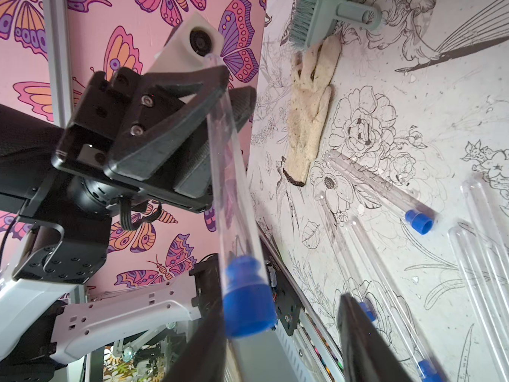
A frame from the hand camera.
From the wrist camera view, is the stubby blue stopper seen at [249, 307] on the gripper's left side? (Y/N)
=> Y
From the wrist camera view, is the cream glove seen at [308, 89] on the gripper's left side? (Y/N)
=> N
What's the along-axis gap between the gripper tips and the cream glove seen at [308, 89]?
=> 333 mm
